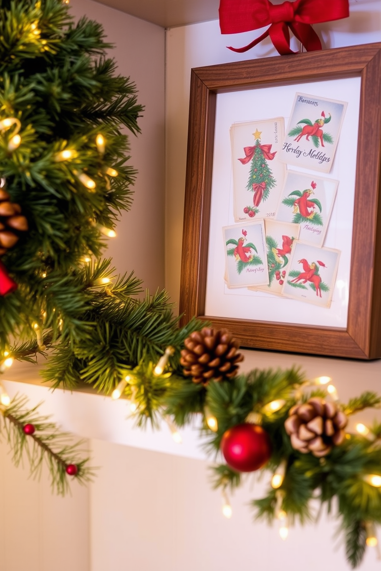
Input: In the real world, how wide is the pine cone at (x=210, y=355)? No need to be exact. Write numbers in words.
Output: Fifty-four millimetres.
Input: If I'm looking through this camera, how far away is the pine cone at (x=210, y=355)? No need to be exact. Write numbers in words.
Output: Seven hundred ninety-two millimetres.
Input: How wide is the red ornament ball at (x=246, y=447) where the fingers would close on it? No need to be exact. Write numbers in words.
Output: Forty millimetres.
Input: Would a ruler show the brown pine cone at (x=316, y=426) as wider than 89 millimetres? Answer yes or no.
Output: No.
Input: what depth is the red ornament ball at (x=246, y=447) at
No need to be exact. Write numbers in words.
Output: Seven hundred millimetres.
